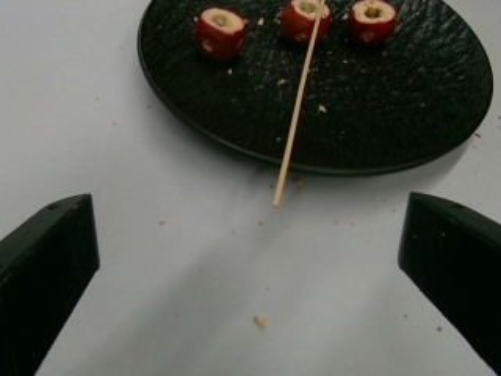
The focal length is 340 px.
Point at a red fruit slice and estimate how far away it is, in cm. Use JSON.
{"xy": [218, 32], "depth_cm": 19.2}
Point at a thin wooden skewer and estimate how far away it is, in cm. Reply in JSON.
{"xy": [317, 19], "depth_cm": 20.4}
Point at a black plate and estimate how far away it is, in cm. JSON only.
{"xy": [403, 93], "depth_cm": 19.7}
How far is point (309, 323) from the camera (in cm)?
14.0
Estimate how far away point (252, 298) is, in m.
0.14
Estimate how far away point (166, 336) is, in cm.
13.6
